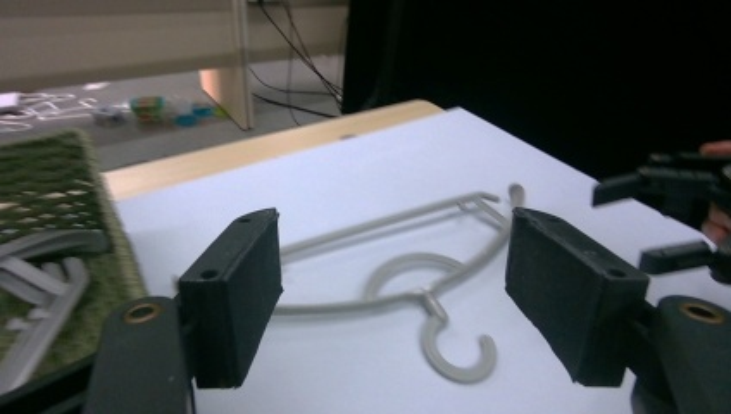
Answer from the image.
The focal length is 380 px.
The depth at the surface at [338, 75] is 1.975m.
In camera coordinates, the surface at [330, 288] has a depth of 0.359m.
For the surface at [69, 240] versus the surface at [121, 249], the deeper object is the surface at [69, 240].
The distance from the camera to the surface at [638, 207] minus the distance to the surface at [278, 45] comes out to -1.164m.
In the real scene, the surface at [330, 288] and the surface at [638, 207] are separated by 0.459m, point to point.
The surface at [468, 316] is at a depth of 0.353m.
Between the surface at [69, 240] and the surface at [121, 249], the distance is 0.168m.
